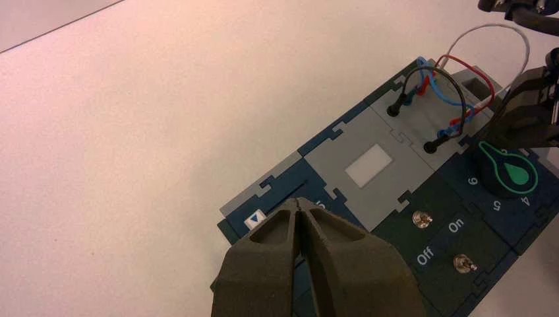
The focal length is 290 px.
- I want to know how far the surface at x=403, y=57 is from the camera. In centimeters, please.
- Roughly 45.5cm from the viewpoint.
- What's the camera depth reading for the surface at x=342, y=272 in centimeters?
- 7.3cm from the camera.
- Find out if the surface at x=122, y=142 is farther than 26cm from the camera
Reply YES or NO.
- YES
